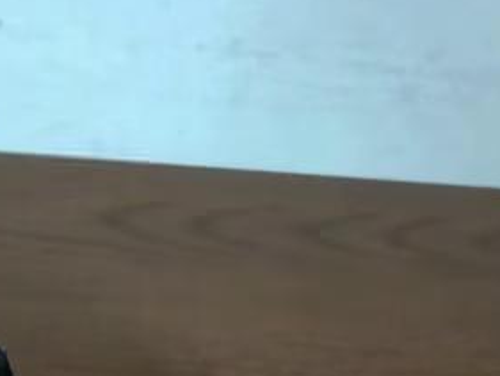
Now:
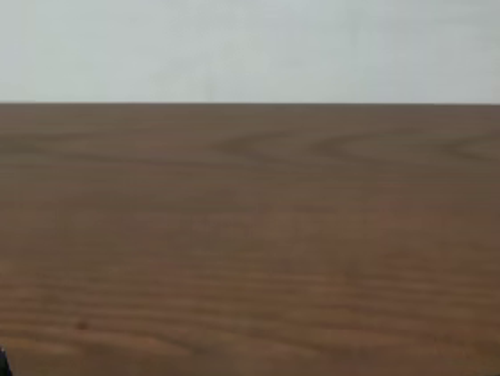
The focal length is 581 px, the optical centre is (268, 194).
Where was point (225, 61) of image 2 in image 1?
[114, 123]
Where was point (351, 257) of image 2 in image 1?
[209, 358]
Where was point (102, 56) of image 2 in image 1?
out of view
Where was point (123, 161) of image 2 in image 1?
[6, 231]
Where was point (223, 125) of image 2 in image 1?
[108, 189]
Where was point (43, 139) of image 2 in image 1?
out of view
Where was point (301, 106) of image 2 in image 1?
[186, 167]
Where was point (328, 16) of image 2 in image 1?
[214, 93]
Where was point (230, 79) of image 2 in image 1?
[118, 139]
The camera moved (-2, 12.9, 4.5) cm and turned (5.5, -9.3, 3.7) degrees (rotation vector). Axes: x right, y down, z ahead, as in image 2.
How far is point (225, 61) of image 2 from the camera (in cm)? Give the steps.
Match in image 1: (114, 123)
Lens distortion: small
With the camera's turn undone = (114, 123) rotated by (-5.5, 9.3, -3.7) degrees = (210, 187)
Parallax in y = 187 - 61 = 126 px
Pixels from centre = 187 - 194 = -7 px
Depth = (focal length * move down - pixels from centre * move ahead) / parallax = (581 * 12.9 - (-7) * 4.5) / 126 = (7494.9 - (-31.5)) / 126 = 7526.4 / 126 = 59.7 cm
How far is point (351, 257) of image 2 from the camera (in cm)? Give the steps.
Match in image 1: (209, 358)
Lens distortion: small
With the camera's turn undone = (209, 358) rotated by (-5.5, 9.3, -3.7) degrees = (316, 420)
Parallax in y = 420 - 257 = 163 px
Pixels from centre = 420 - 194 = 226 px
Depth = (focal length * move down - pixels from centre * move ahead) / parallax = (581 * 12.9 - 226 * 4.5) / 163 = (7494.9 - 1017) / 163 = 6477.9 / 163 = 39.7 cm
